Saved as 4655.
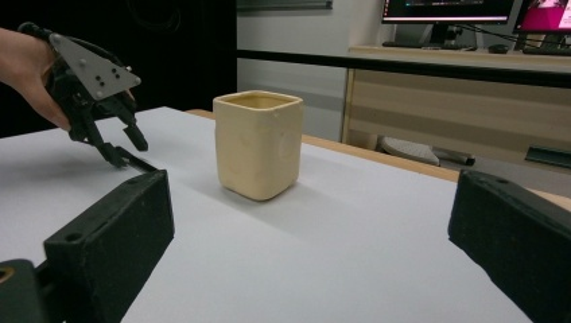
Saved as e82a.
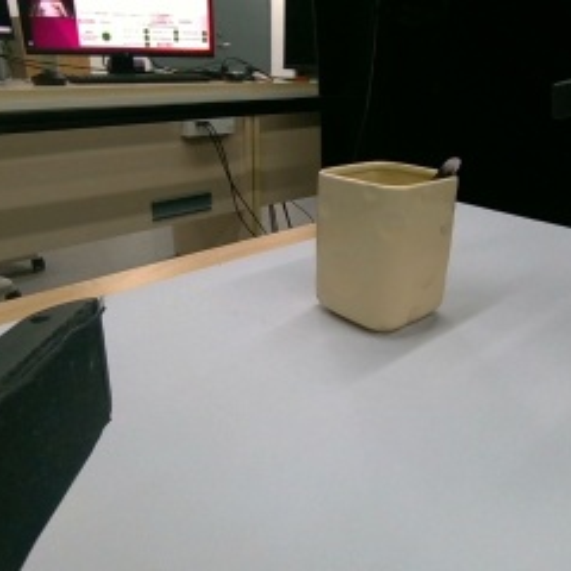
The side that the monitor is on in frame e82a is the left.
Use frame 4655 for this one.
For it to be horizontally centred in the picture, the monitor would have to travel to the left.
